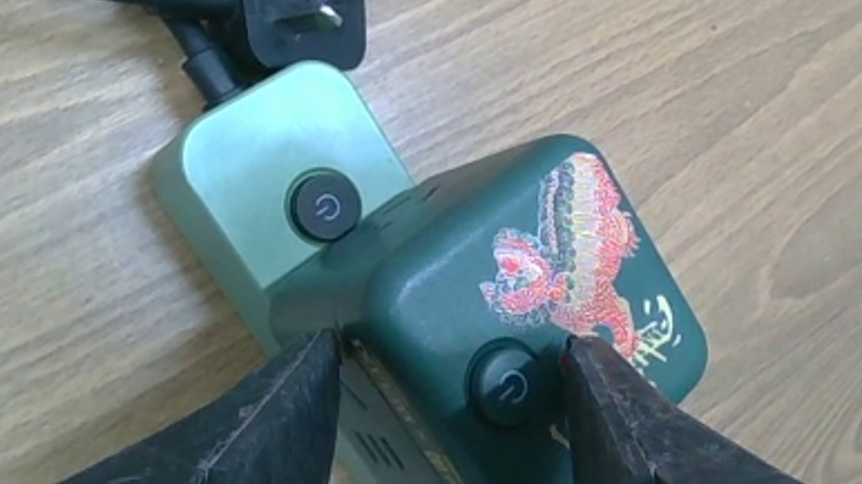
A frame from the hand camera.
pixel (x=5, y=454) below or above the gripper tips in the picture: below
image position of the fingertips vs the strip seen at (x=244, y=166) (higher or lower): lower
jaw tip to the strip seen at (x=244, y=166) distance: 6.9 cm
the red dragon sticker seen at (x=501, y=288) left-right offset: 0.9 cm to the right
